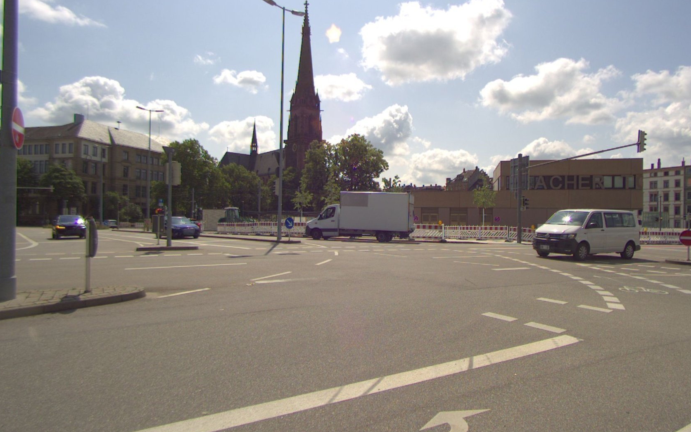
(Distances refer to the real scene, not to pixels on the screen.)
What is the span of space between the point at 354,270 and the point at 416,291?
2558mm

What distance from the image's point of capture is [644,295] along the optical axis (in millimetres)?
7713

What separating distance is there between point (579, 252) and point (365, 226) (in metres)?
11.9

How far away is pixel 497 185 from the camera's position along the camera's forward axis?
42.0 m

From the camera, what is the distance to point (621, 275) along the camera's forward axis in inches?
409

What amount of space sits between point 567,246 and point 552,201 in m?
27.7

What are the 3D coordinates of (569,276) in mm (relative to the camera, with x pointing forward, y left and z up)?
(10139, -5680, -1464)

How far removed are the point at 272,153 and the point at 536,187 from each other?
1167 inches

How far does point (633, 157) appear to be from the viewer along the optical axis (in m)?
38.3

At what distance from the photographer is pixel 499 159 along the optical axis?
136 ft

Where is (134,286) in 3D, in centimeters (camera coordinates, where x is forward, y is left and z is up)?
(705, 359, -115)

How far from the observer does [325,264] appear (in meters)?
11.2

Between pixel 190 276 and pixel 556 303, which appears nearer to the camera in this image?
pixel 556 303

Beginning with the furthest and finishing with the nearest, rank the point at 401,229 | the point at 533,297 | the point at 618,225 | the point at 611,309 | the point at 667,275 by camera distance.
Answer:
1. the point at 401,229
2. the point at 618,225
3. the point at 667,275
4. the point at 533,297
5. the point at 611,309

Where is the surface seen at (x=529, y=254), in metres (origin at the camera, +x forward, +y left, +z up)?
(15.75, -7.22, -1.44)

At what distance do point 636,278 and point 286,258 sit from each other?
9.29 meters

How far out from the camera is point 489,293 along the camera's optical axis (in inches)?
303

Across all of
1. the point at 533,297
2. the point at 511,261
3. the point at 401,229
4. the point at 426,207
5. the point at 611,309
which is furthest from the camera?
the point at 426,207

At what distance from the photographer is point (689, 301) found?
7.31m

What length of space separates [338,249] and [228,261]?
205 inches

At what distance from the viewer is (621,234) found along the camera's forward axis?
16.3 meters

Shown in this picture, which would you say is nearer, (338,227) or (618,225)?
(618,225)

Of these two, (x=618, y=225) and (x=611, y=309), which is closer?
(x=611, y=309)
